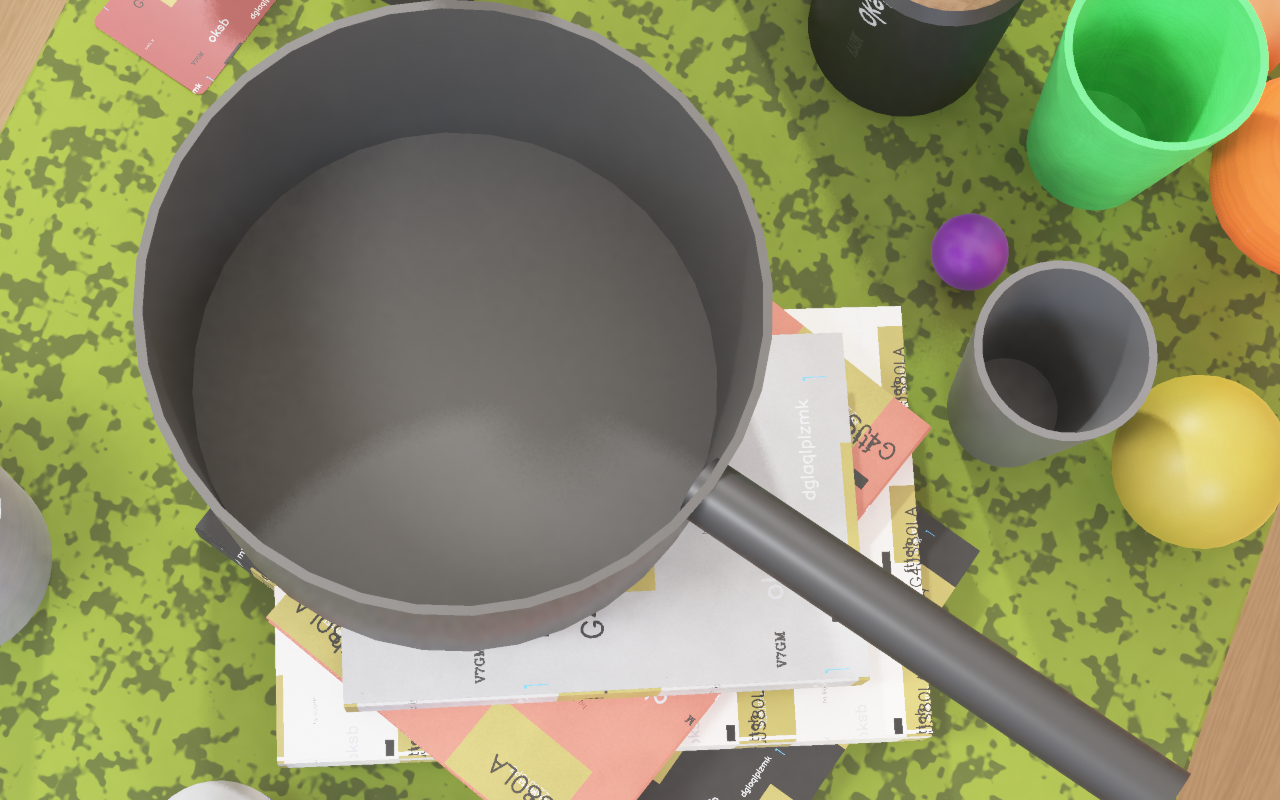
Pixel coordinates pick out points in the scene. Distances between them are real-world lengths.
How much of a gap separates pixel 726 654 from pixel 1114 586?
7.10 inches

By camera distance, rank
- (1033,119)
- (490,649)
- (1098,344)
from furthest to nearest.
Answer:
1. (1033,119)
2. (1098,344)
3. (490,649)

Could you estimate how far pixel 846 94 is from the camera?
3.114ft

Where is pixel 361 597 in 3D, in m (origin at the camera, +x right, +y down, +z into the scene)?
(-0.084, 0.060, 0.711)

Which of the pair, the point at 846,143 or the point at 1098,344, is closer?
the point at 1098,344

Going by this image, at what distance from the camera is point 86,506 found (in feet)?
2.947

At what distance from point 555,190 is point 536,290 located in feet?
0.127

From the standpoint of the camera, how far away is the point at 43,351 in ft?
2.987

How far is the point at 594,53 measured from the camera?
76.6 centimetres

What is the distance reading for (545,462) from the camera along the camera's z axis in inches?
32.98

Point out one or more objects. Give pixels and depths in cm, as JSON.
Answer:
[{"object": "ball", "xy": [969, 252], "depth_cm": 91.6}]

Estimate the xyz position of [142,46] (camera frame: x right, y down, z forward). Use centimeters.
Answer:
(-19.9, -14.2, 94.0)

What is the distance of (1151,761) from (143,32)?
1.641 feet

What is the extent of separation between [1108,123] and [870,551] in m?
0.180

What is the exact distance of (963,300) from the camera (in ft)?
3.092

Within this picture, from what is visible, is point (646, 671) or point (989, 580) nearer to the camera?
point (646, 671)

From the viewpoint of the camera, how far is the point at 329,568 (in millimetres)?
824

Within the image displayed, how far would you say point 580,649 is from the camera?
32.59 inches
